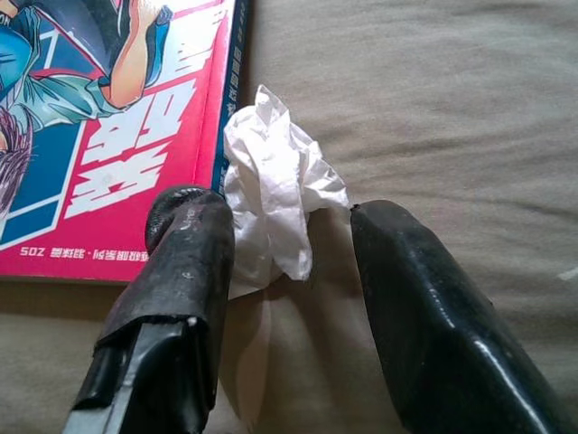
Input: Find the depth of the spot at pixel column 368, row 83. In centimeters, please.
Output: 13 cm
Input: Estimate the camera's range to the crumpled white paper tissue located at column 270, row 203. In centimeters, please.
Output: 11 cm
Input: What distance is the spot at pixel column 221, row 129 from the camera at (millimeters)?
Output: 119 mm
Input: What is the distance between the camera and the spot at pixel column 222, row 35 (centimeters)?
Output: 13 cm
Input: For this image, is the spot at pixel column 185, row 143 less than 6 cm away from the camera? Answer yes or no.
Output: No
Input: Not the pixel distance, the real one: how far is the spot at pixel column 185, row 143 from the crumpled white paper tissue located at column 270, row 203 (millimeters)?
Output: 36 mm
